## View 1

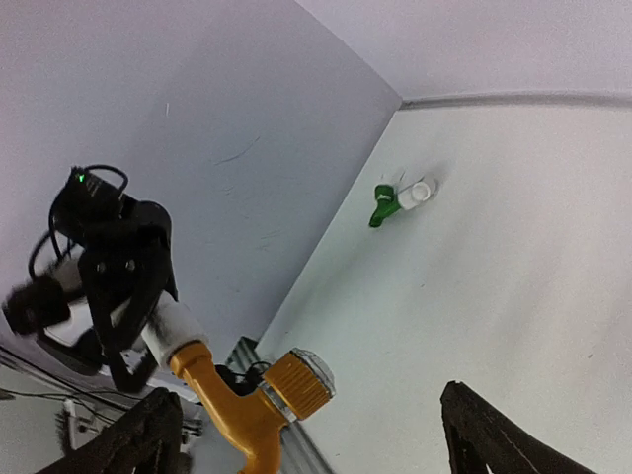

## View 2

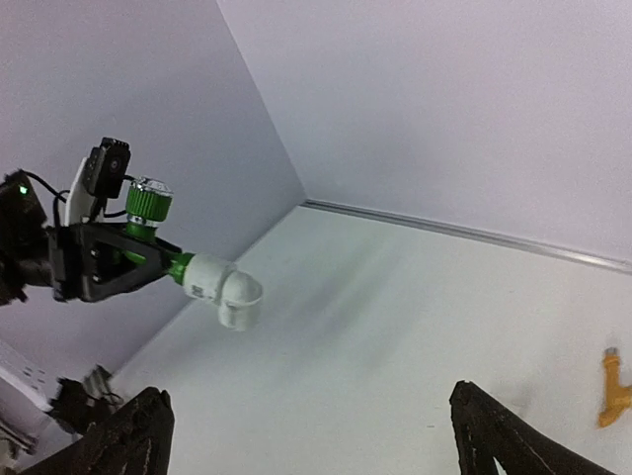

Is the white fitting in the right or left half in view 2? left
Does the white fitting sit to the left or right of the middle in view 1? left
